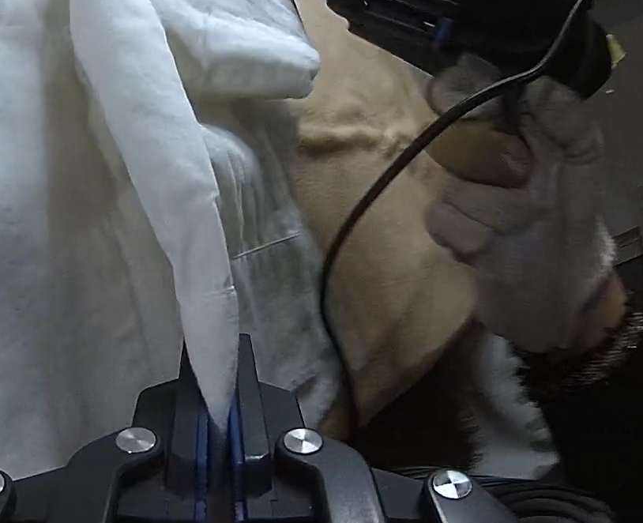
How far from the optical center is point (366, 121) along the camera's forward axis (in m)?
0.359

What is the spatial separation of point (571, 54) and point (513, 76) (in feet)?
0.106

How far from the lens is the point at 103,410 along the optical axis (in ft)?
0.383

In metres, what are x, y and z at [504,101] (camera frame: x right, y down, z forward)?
(0.088, -0.070, 0.206)

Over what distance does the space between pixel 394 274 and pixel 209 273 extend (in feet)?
0.721

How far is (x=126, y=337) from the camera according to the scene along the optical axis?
128 mm

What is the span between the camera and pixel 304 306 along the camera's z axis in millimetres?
214

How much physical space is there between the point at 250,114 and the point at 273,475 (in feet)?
0.495

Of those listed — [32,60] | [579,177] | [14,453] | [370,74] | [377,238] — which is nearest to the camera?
[14,453]

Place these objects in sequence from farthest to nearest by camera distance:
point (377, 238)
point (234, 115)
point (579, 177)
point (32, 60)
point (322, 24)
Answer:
point (322, 24), point (377, 238), point (579, 177), point (234, 115), point (32, 60)

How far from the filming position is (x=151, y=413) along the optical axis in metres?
0.093

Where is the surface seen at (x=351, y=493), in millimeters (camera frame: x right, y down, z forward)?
(6, 37, 72)

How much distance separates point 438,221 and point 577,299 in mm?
93

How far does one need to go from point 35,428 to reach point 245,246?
0.104m

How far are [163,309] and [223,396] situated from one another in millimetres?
52

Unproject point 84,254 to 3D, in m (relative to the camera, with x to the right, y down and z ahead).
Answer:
(-0.063, -0.001, 0.119)

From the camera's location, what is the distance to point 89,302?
118mm

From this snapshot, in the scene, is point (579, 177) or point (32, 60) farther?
point (579, 177)

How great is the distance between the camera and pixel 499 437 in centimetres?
74.3

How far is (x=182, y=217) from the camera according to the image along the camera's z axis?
0.358 feet

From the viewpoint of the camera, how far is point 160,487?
0.241 feet

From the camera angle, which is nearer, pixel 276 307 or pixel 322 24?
pixel 276 307

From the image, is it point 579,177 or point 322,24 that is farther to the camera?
point 322,24
